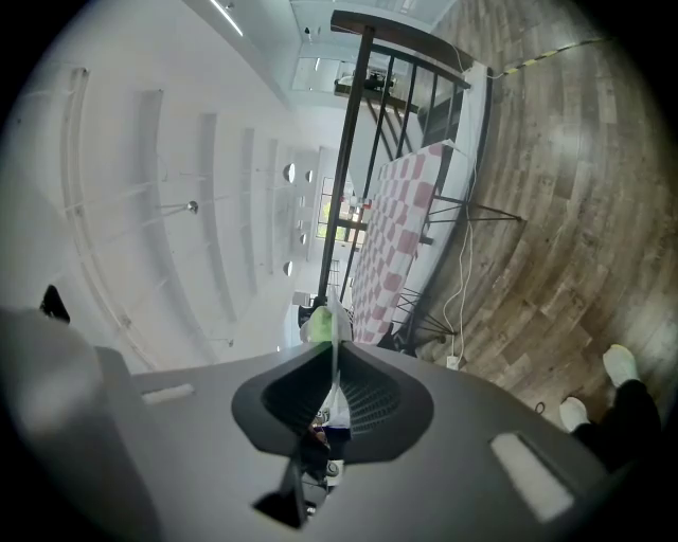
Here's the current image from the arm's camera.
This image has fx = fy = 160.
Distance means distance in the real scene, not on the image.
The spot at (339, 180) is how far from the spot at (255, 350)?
Looks like 5.09 meters.
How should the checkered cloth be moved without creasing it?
Lift it gently and keep it flat.
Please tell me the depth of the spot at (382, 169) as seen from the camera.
Approximately 0.93 meters.
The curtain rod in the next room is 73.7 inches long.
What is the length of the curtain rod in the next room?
73.7 inches
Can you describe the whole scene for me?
This is a fisheye view, turned on its side, of a bright room with white walls and a wood-look floor. A pink and white checkered cloth lies beside a dark railing, and a white cable runs near it. A dark gripper fills the lower part of the view, and someone's feet in light shoes are visible on the floor.
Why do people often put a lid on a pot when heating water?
It helps the water boil faster.
